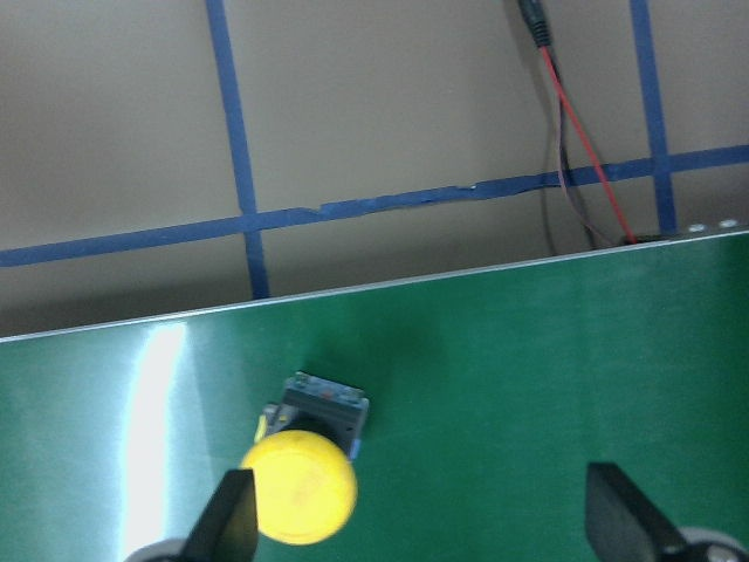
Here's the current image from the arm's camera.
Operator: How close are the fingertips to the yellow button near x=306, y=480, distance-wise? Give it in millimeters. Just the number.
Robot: 56
